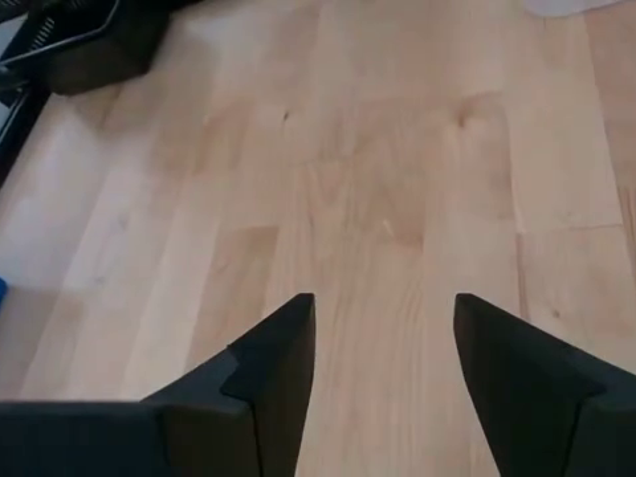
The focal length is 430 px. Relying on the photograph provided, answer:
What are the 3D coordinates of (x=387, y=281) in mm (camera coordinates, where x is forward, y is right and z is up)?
(226, 37, -23)

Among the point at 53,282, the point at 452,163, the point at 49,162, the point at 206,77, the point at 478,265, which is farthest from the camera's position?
the point at 49,162

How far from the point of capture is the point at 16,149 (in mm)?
471

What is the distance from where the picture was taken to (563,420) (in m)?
0.059

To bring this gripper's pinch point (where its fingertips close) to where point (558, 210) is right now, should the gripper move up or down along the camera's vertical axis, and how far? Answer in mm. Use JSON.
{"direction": "up", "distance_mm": 34}

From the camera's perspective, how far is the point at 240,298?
0.262m

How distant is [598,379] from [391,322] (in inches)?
6.15

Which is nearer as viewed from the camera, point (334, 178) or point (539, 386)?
point (539, 386)

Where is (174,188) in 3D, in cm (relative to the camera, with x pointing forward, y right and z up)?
(33.6, -11.0, 3.8)

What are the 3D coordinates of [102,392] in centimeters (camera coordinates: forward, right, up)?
(27.4, -13.4, -9.7)

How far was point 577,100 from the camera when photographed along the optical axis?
0.742ft

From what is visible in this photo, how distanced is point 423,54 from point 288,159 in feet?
0.383

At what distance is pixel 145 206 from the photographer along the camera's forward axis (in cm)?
34.1

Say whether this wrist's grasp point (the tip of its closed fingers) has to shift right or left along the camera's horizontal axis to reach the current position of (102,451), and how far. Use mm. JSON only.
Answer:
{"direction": "left", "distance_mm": 35}

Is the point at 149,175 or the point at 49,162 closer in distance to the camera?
the point at 149,175

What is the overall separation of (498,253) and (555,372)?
0.154 metres

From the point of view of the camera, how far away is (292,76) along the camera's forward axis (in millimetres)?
338

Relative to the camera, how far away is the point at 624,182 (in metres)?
0.196

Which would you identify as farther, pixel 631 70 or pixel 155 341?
pixel 155 341

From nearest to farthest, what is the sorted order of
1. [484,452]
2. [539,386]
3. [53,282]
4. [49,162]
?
[539,386]
[484,452]
[53,282]
[49,162]

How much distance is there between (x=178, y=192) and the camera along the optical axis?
1.091 ft

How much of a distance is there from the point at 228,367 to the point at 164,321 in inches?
9.01

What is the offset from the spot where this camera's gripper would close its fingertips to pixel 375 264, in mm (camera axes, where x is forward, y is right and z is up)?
(125, 15, 6)

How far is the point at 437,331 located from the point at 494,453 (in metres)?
0.123

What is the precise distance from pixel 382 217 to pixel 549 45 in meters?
0.146

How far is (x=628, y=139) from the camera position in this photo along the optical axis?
20.4 cm

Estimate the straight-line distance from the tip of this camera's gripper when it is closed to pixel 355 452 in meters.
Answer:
0.115
